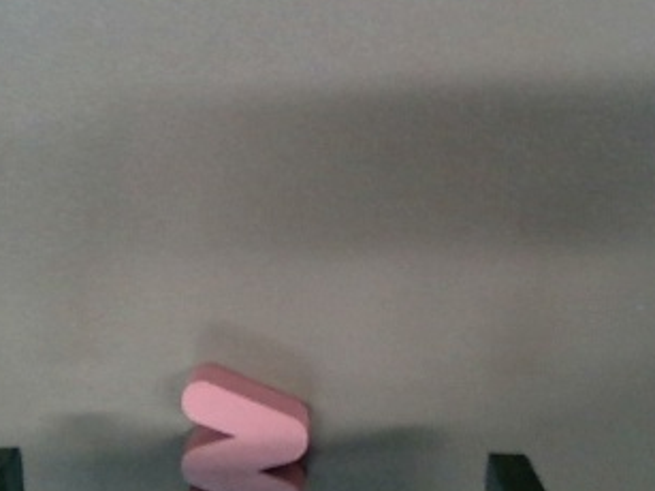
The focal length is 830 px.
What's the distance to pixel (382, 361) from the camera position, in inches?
Depth: 6 in.

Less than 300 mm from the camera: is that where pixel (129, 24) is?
yes

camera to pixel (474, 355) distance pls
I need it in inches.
I'd estimate 6 in.

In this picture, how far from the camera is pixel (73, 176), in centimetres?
Approximately 15 cm.

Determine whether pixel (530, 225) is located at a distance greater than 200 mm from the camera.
no

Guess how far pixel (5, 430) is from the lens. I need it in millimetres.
It's 169 mm away.

